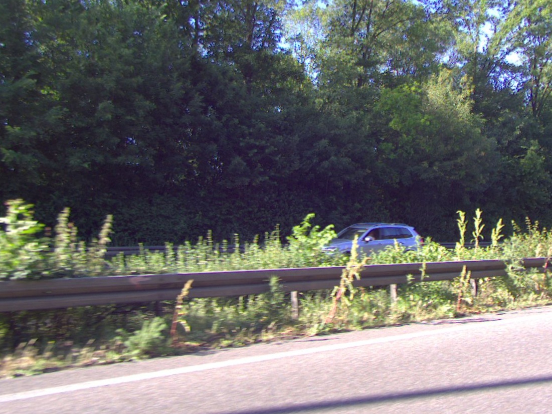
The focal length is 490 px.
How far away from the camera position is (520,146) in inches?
1611

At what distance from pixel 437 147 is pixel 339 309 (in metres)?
24.8

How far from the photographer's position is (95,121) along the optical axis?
20.9m

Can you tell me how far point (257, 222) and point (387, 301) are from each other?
60.8 feet

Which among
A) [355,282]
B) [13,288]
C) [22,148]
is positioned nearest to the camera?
[13,288]

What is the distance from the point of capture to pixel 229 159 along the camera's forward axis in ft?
81.0

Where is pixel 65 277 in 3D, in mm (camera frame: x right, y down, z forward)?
(-2246, 731, 5253)

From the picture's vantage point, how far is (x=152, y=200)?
23337mm

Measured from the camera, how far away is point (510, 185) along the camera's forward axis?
3841cm

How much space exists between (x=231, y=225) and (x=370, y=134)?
1081 centimetres

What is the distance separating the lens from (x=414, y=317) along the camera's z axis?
23.3ft

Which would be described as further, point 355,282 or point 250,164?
point 250,164

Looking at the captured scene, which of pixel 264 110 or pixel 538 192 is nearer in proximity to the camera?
pixel 264 110

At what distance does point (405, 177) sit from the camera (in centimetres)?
3008

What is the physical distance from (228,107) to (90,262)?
2162 centimetres

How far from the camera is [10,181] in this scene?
19.7 m

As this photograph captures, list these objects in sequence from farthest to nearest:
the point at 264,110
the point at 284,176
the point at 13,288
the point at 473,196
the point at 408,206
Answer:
the point at 473,196
the point at 408,206
the point at 264,110
the point at 284,176
the point at 13,288

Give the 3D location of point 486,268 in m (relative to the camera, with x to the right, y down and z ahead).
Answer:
(3.77, 1.06, 8.87)

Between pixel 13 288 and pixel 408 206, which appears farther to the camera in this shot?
pixel 408 206

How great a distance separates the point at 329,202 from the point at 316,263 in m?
21.1

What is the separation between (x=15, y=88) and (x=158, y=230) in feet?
26.9

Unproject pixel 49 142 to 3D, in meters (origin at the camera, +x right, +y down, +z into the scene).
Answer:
(-10.36, -2.83, 22.54)

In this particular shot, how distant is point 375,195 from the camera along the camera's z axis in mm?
32770
